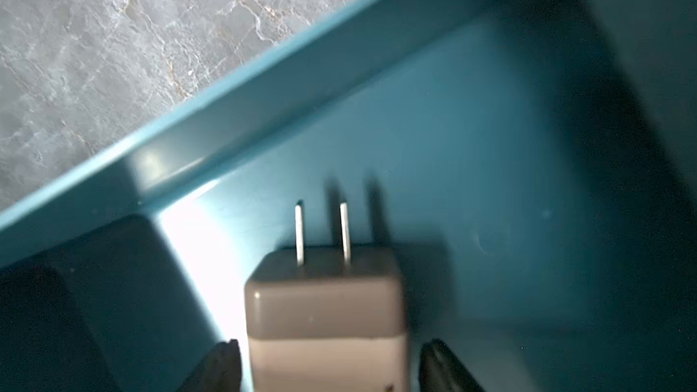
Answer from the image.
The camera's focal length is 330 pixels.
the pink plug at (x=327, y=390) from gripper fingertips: 1.7 centimeters
